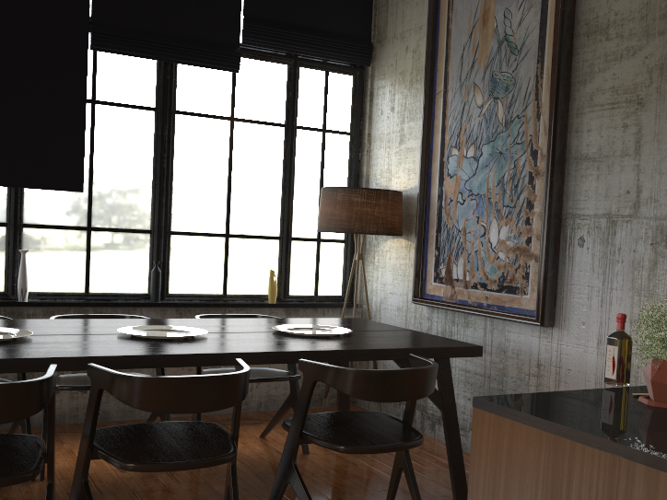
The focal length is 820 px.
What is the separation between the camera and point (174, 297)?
717cm

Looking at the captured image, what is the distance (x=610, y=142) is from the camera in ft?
16.9

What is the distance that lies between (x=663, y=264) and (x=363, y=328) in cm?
209

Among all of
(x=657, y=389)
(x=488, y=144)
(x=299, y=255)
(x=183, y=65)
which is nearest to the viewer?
(x=657, y=389)

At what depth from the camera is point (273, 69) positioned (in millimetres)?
7528

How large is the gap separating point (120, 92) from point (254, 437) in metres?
3.05

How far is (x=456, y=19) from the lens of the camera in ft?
21.7

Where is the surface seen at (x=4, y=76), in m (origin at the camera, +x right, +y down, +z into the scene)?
(-2.51, -1.32, 6.44)

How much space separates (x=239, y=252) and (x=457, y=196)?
83.5 inches

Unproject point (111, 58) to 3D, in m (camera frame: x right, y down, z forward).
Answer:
(-1.81, -1.57, 6.88)

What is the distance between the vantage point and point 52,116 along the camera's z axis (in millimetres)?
6604

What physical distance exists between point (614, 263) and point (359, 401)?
138 inches

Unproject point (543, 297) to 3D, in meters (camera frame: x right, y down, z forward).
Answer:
(1.42, 0.32, 5.45)

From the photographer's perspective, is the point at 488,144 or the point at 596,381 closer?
the point at 596,381

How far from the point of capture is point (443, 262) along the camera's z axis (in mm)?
6622

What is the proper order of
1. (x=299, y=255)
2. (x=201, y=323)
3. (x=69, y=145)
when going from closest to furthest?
(x=201, y=323) < (x=69, y=145) < (x=299, y=255)

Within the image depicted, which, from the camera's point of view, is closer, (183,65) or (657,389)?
(657,389)

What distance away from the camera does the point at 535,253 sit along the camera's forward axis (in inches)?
222

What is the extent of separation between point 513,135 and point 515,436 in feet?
14.1

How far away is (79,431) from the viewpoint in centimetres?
650

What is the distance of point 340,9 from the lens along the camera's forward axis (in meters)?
7.72

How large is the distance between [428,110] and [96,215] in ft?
9.49

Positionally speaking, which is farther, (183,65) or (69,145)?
(183,65)
